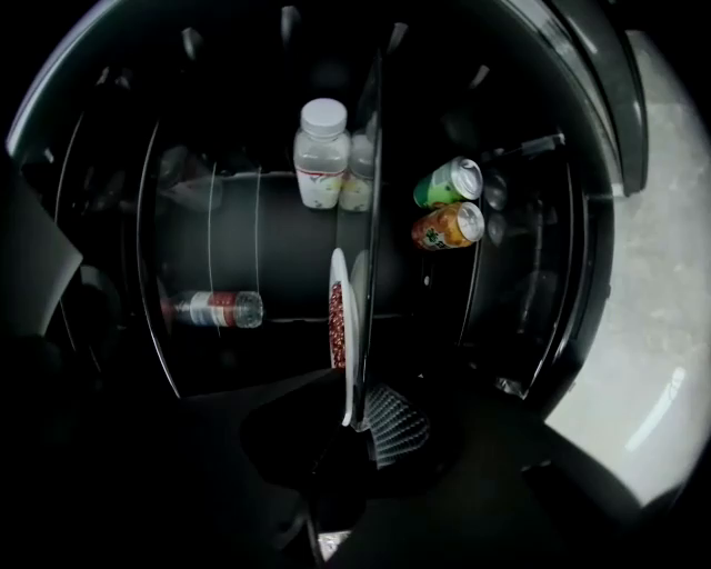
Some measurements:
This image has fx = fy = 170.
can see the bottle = Yes.
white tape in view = No.
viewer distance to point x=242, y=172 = 0.233 meters.
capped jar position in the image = x=319, y=155
